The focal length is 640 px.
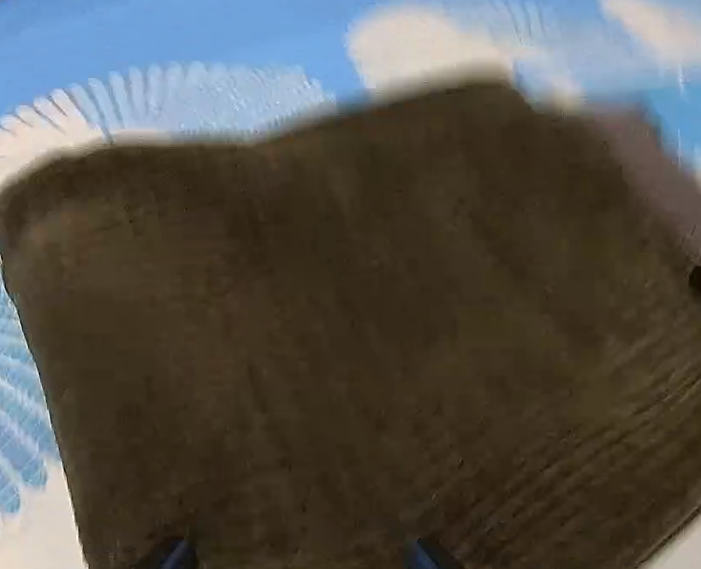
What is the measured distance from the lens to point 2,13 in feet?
1.935

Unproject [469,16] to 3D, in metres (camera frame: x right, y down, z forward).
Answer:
(0.117, -0.265, 0.579)

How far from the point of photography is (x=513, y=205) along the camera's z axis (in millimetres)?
278

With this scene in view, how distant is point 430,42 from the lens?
530mm

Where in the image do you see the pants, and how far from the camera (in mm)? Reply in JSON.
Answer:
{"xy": [365, 359], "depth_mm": 221}

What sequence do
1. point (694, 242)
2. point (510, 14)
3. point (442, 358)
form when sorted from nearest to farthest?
point (442, 358)
point (694, 242)
point (510, 14)

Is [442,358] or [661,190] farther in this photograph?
[661,190]

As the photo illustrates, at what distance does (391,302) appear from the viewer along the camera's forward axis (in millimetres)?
240

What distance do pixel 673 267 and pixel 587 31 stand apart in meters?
0.434

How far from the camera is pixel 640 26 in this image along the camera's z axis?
0.618 m

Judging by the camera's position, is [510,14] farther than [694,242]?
Yes

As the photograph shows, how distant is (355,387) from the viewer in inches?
8.38

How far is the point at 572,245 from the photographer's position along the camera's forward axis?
0.863ft

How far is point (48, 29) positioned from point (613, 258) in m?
0.568

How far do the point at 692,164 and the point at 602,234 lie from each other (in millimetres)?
236

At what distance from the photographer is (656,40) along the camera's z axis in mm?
599

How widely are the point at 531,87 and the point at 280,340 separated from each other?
36.0 cm

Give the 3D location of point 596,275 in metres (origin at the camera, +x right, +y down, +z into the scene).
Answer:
(0.102, -0.006, 0.252)

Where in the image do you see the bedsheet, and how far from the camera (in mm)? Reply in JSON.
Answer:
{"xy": [236, 0], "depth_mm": 587}
